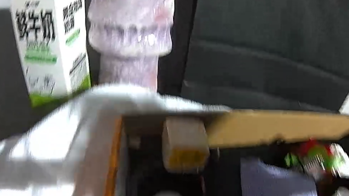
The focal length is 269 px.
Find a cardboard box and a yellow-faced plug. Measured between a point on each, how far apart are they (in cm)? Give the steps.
Cardboard box: at (285, 127), depth ≈ 29.0 cm
Yellow-faced plug: at (185, 144), depth ≈ 24.5 cm
Gap in the image plane ≈ 11.9 cm
Depth gap = 29.0 - 24.5 = 4.5 cm
Distance = sqrt(gap in the image plane^2 + depth gap^2) = sqrt(11.9^2 + 4.5^2) = 12.7 cm
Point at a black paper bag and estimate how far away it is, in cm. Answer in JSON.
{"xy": [288, 12], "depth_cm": 28.8}
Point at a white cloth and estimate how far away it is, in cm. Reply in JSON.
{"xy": [26, 162], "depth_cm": 22.3}
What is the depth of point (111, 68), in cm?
37.4
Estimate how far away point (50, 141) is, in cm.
23.9
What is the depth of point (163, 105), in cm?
34.6
